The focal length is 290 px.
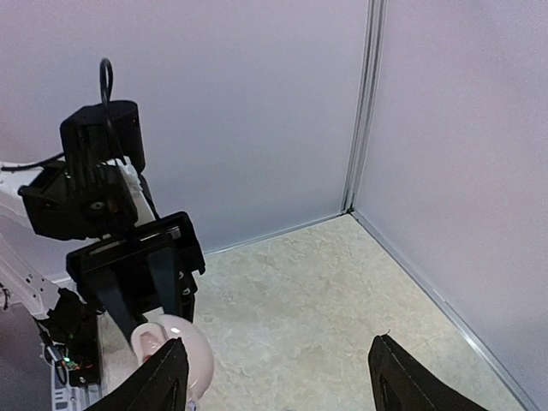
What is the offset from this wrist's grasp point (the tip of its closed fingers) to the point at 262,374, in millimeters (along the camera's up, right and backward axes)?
(-251, -24, -369)

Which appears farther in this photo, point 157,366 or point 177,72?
point 177,72

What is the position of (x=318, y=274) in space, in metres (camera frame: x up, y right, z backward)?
(-0.161, 0.099, -0.656)

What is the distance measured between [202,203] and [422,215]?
513 mm

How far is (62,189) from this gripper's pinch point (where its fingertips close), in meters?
0.126

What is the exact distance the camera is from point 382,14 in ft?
1.784

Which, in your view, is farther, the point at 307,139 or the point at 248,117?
the point at 307,139

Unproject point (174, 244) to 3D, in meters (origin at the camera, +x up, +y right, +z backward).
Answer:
(-0.027, -0.068, -0.187)

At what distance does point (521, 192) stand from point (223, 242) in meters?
0.688

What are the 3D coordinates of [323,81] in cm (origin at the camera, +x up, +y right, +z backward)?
(27.9, 10.9, -62.1)

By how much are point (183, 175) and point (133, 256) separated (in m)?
0.452

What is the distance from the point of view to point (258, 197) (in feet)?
2.390

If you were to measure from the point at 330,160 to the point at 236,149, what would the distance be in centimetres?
26.9

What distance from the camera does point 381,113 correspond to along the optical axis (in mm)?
664

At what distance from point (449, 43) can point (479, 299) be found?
1.701 feet

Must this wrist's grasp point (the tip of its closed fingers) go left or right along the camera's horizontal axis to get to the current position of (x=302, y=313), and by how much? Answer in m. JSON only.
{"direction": "right", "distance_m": 0.055}

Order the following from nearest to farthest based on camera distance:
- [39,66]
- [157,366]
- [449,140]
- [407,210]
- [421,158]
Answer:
1. [157,366]
2. [39,66]
3. [449,140]
4. [421,158]
5. [407,210]

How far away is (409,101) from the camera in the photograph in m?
0.571

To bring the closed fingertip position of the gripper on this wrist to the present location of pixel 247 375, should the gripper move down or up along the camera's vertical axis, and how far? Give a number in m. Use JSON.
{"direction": "down", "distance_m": 0.252}

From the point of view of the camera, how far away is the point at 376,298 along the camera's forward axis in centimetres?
59.7

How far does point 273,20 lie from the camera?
49.4cm

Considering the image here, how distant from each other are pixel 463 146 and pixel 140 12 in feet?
2.086

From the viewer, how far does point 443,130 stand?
0.510 metres

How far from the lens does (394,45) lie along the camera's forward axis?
555mm

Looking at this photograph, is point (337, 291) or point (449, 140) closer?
point (449, 140)

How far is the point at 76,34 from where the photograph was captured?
35.8cm

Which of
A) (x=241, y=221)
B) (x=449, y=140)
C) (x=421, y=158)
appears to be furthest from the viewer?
(x=241, y=221)
